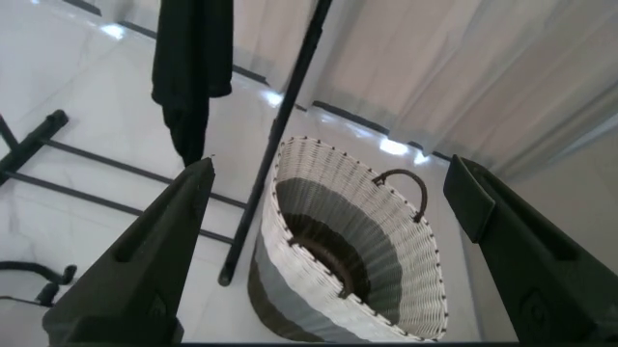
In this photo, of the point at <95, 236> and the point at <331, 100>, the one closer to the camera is the point at <95, 236>.
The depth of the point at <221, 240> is 100.4 cm.
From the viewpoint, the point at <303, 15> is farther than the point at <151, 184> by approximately 20.6 cm.
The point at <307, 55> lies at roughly 53.8 cm from the camera.
